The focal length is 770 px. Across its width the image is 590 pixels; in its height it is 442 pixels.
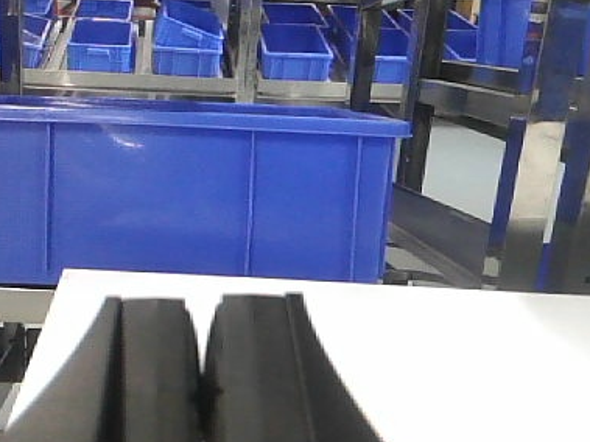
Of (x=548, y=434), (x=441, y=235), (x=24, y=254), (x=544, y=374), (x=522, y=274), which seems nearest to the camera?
(x=548, y=434)

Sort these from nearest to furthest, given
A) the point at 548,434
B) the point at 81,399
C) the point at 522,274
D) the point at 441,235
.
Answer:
1. the point at 81,399
2. the point at 548,434
3. the point at 522,274
4. the point at 441,235

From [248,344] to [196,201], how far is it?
2.040ft

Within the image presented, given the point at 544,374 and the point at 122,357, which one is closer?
the point at 122,357

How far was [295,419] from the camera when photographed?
0.09 metres

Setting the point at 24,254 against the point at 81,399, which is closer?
the point at 81,399

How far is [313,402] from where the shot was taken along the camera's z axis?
3.56 inches

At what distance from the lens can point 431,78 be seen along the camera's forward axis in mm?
1380

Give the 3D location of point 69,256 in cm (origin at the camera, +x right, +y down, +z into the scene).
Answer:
(-21.1, 3.4, 71.1)

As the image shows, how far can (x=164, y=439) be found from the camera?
86 mm

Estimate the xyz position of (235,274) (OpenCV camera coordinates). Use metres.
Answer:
(-0.056, 0.051, 0.734)

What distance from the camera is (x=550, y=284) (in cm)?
85.9

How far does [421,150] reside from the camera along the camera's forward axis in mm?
1461

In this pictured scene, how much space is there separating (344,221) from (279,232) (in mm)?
62

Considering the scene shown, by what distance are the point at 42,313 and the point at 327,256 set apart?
0.902 feet

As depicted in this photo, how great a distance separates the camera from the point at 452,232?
1036mm

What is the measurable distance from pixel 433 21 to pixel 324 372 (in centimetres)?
131.7

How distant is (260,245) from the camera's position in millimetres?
733

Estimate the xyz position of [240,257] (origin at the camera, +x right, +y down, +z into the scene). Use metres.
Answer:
(-0.052, 0.035, 0.732)

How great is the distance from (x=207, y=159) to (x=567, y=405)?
348 millimetres

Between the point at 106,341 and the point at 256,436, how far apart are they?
0.03 metres

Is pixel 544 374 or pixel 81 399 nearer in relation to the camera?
pixel 81 399

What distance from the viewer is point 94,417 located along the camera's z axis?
3.31 inches
